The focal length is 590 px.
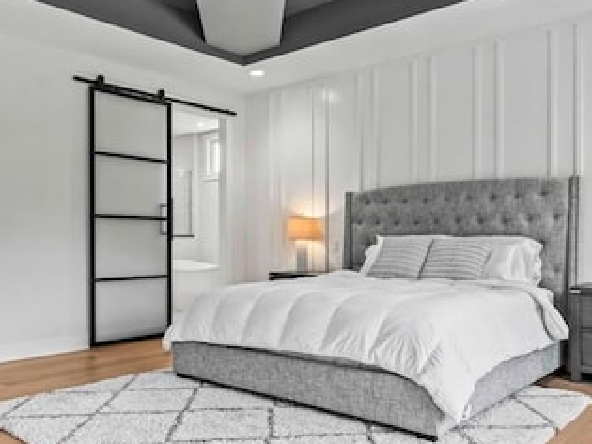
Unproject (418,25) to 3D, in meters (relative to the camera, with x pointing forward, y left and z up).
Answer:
(4.44, -0.90, 1.45)

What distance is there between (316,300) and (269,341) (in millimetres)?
335

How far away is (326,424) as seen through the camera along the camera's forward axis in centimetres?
282

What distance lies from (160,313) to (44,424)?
9.39ft

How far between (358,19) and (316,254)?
2.20 meters

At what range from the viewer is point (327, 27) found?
4844 mm

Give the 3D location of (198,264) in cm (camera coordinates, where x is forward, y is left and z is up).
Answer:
(803, 132, -58)

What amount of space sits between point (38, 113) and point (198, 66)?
148cm

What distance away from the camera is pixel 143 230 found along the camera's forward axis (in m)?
5.58

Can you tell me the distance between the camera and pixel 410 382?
8.63ft

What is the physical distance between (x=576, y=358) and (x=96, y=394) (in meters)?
2.95

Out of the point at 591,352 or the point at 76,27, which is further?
the point at 76,27

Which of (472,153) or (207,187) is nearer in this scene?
(472,153)

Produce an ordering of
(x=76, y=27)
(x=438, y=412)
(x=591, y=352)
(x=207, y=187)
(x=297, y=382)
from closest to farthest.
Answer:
(x=438, y=412)
(x=297, y=382)
(x=591, y=352)
(x=76, y=27)
(x=207, y=187)

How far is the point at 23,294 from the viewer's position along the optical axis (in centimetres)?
468

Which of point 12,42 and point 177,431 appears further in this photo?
point 12,42

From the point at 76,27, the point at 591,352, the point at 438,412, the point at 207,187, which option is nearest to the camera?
the point at 438,412

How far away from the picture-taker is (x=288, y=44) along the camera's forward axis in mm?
5140

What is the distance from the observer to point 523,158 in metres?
4.47

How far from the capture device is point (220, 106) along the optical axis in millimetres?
6340

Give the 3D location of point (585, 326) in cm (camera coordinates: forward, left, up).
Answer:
(373, -183, -66)

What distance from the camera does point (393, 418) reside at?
2703 millimetres

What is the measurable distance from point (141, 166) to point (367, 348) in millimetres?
3521
